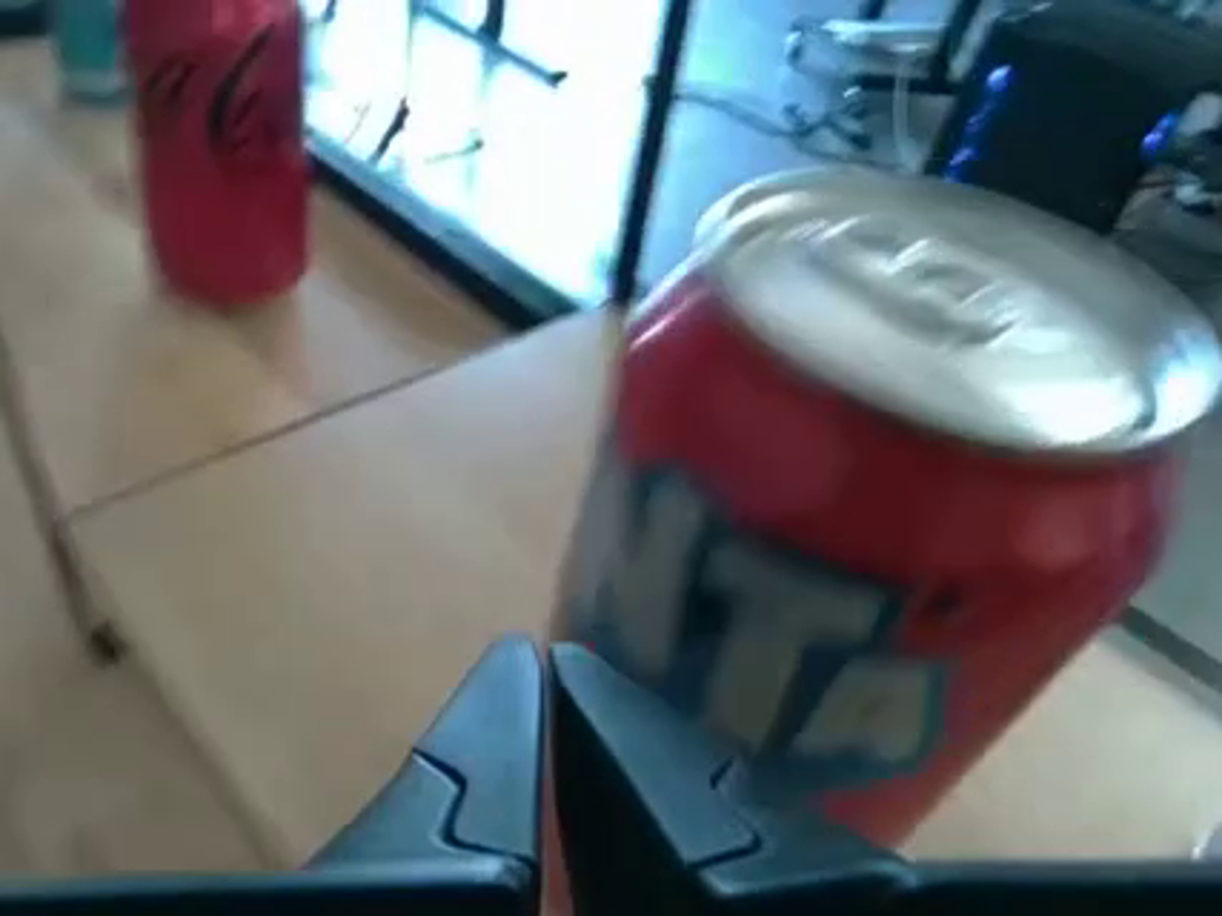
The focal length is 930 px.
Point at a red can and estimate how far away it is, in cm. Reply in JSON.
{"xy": [213, 47], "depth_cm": 30.3}
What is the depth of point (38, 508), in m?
0.29
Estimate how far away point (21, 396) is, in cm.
32.5
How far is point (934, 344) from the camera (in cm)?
9.5
